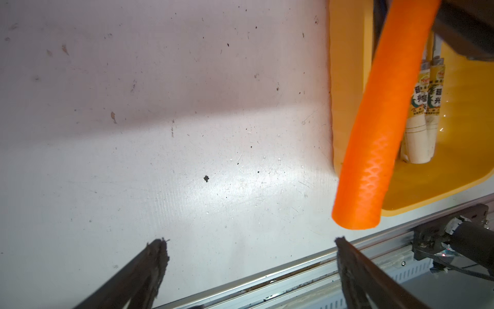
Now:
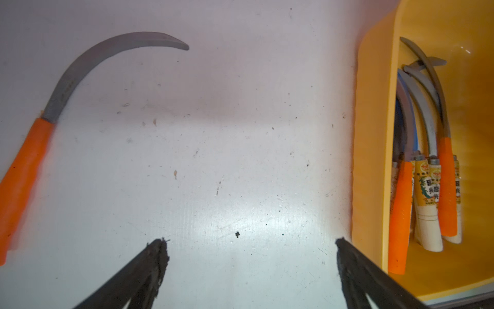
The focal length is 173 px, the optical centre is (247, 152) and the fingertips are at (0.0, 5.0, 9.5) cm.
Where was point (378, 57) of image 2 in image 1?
out of view
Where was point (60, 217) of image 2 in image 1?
out of view
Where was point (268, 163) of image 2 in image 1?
[229, 91]
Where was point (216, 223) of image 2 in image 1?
[178, 169]
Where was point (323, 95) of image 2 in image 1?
out of view
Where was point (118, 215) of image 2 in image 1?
[54, 175]
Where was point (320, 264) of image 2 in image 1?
[302, 197]
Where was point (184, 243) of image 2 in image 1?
[146, 196]
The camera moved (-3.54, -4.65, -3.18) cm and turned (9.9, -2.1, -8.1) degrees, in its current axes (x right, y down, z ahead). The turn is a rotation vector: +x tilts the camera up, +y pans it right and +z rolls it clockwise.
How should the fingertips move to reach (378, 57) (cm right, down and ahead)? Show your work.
Same point in image 1: out of view, so can't triangulate
Depth ≈ 20.1 cm
Right of the camera ≈ 15.3 cm
Down from the camera ≈ -10.3 cm
From the fingertips = (right, down, depth) - fingertips = (15.3, -10.3, 20.1) - (0.0, 5.0, 9.5) = (15.3, -15.3, 10.6) cm
Would closing now pinch that exact spot? no
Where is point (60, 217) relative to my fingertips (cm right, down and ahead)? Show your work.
Same point in image 1: out of view, so can't triangulate
Depth ≈ 19.4 cm
Right of the camera ≈ -21.1 cm
Down from the camera ≈ 6.9 cm
From the fingertips = (right, down, depth) - fingertips = (-21.1, 6.9, 19.4) - (0.0, 5.0, 9.5) = (-21.1, 1.9, 9.9) cm
Would closing now pinch that exact spot? no
